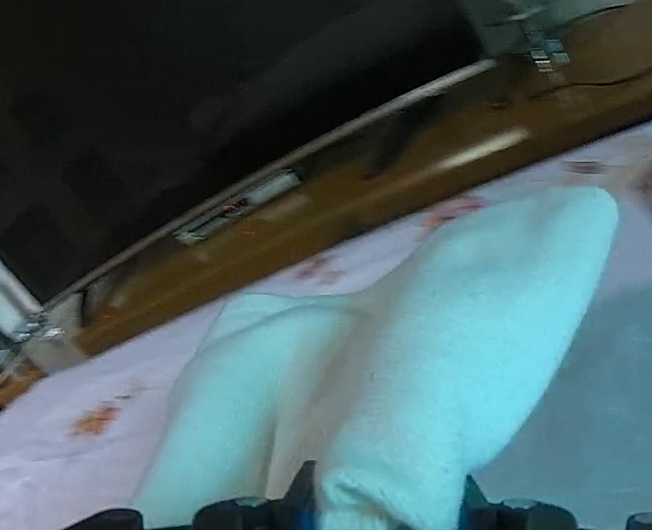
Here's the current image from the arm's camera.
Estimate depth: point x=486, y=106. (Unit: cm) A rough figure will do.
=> 86 centimeters
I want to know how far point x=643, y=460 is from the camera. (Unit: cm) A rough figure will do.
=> 21 centimeters
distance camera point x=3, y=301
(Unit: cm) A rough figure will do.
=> 191 centimeters
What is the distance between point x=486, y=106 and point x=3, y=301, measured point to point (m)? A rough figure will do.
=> 1.76 meters
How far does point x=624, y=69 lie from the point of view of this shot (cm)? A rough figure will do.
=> 71 centimeters
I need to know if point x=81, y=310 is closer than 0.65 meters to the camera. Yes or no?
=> no
